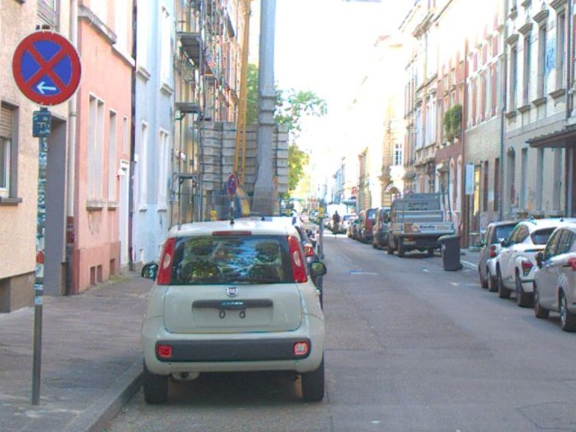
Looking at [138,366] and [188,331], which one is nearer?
[188,331]

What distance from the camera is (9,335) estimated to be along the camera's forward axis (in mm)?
15550

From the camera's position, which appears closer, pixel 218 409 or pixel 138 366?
pixel 218 409

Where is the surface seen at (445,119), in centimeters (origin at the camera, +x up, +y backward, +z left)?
(472, -6722, -803)

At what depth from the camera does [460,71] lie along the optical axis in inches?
2571

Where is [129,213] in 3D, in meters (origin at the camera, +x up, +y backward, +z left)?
(0.07, -31.81, 3.80)

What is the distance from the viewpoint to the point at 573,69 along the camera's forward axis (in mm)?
38491

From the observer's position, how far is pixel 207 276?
451 inches

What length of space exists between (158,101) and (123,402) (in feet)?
85.9

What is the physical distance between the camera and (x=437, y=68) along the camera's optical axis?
75.0m

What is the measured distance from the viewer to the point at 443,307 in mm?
23223

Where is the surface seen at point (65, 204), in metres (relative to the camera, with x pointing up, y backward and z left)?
(0.19, -23.27, 3.90)

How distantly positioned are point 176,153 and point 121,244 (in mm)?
10069

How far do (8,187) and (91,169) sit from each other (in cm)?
622

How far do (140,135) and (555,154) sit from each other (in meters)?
13.9

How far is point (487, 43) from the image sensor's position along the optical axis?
183 ft

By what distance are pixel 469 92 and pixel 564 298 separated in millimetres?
42199

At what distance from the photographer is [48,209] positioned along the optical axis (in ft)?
76.1

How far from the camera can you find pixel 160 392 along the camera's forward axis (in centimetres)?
1147

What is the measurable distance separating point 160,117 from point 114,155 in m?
7.60
